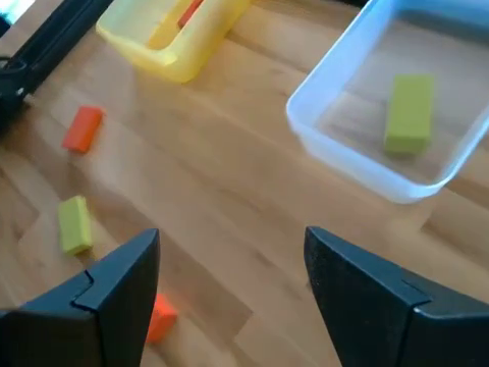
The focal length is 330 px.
If this photo were flipped top to bottom, which half would the yellow-green block at (409, 126) appear in, right or left? right
Compared with the red-orange block at (88, 121), does the yellow-green block at (409, 126) need the focus ring turned more toward minimum focus? yes
First claim: the red-orange block at (88, 121) is closer to the camera than the yellow-green block at (409, 126). Second claim: the yellow-green block at (409, 126) is closer to the camera than the red-orange block at (88, 121). Which should be accepted, the second claim or the first claim? the second claim
Does dragging the yellow-green block at (409, 126) leftward take it away from the middle of the image? no
